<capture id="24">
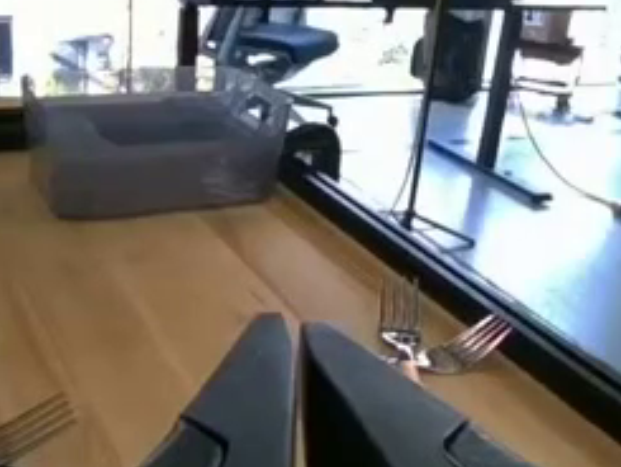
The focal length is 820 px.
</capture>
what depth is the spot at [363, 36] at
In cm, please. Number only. 390
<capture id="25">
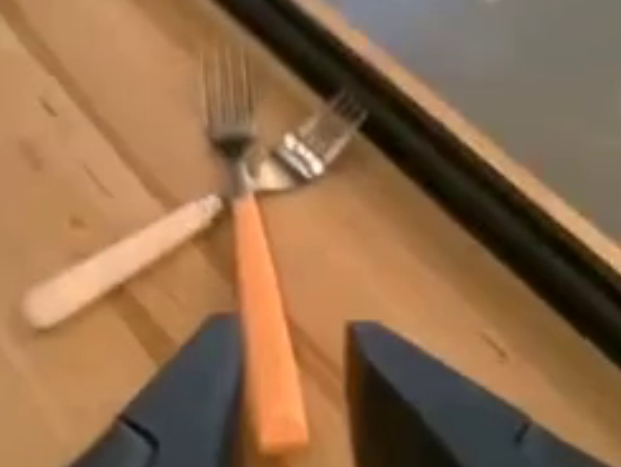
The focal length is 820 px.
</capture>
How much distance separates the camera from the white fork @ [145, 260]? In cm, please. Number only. 34
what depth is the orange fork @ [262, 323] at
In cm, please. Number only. 32
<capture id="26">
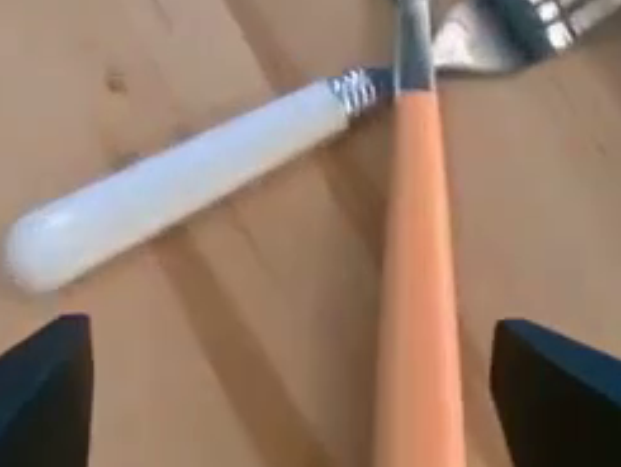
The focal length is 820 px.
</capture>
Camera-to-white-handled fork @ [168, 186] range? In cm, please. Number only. 19
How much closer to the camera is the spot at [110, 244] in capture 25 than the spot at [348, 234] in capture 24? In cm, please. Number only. 28
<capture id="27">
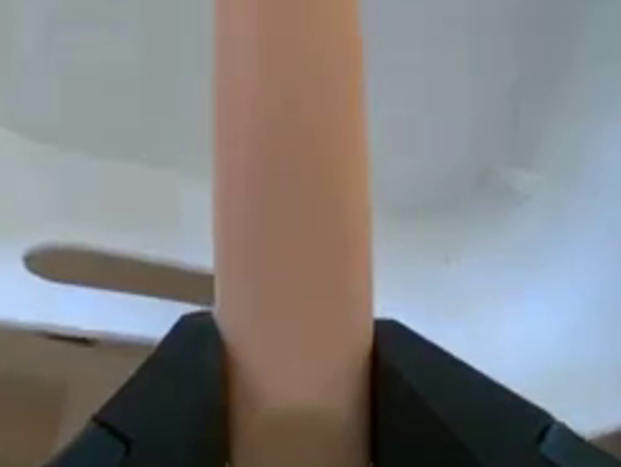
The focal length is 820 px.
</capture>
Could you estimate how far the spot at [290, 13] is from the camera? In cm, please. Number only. 9
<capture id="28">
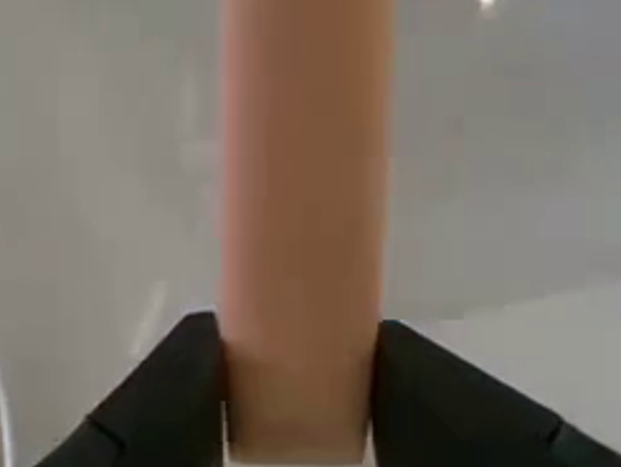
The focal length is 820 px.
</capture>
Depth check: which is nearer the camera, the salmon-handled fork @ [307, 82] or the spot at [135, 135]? salmon-handled fork @ [307, 82]
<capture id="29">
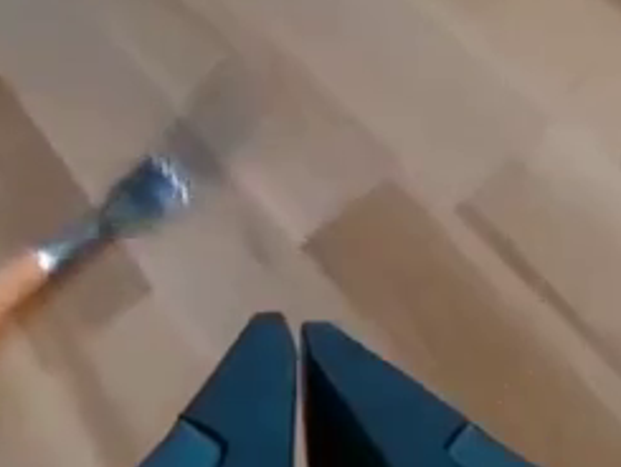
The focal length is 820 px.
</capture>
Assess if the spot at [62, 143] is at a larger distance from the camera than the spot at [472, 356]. yes
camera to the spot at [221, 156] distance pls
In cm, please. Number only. 28
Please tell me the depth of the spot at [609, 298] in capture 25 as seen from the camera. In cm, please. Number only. 33
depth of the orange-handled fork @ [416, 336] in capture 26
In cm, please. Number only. 18
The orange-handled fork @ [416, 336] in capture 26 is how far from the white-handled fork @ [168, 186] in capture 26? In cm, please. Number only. 6
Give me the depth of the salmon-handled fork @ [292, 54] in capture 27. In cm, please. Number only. 9
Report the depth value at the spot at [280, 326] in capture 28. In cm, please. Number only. 10
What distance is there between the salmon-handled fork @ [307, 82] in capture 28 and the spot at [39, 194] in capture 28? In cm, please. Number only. 8
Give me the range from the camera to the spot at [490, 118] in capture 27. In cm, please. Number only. 18
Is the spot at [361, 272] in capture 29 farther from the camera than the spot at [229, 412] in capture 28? yes
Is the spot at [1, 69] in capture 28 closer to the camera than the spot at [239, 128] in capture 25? yes
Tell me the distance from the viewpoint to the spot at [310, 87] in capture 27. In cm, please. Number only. 9
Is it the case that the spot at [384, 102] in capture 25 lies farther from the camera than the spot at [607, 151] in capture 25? no
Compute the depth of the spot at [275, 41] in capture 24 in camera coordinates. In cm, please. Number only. 358
